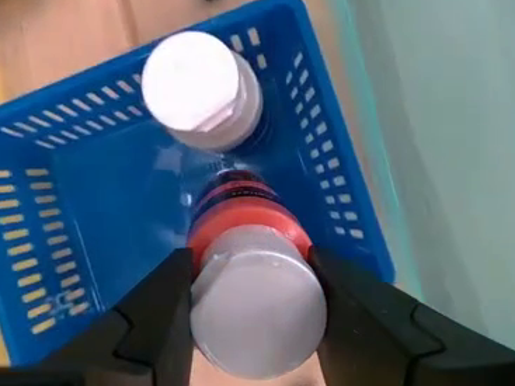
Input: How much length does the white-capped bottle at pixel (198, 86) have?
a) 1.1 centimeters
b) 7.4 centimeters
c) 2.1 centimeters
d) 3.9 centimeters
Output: d)
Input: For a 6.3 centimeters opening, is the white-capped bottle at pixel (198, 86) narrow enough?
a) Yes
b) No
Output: a)
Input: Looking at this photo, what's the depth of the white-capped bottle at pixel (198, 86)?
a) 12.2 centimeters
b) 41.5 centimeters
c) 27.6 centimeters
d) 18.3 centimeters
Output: a)
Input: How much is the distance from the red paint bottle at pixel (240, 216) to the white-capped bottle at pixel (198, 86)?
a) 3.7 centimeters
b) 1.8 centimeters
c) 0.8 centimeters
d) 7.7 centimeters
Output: a)
